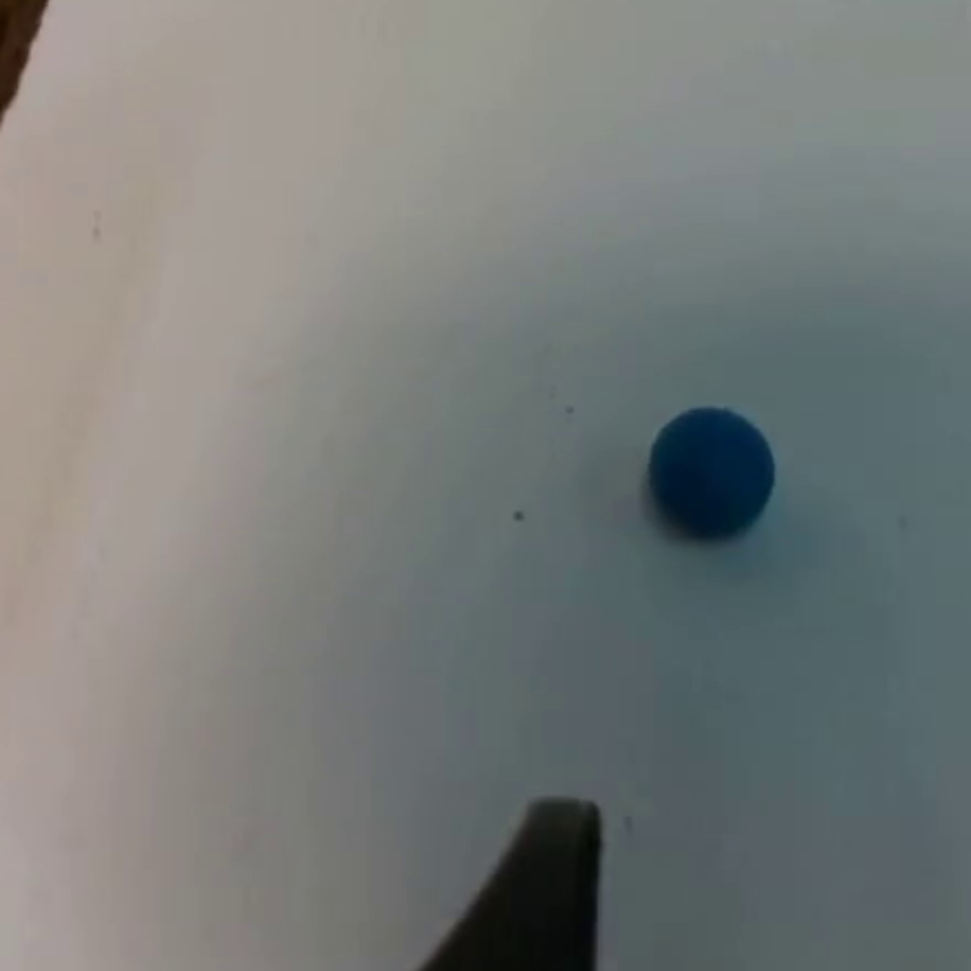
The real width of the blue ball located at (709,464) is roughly 0.041 metres.
